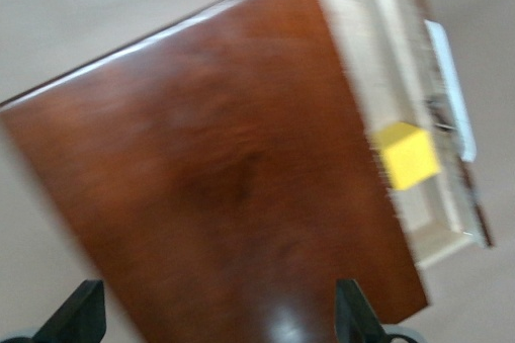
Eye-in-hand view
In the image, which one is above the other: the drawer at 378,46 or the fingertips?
The drawer at 378,46.

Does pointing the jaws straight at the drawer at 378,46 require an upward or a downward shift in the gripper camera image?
up

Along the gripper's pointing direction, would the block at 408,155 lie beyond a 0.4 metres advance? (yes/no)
No.

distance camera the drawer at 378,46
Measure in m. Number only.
0.386

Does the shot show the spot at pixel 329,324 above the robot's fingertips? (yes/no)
No.

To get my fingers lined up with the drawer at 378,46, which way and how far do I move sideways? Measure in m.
right 0.142

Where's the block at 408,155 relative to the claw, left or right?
right

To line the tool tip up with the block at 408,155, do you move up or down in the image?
up

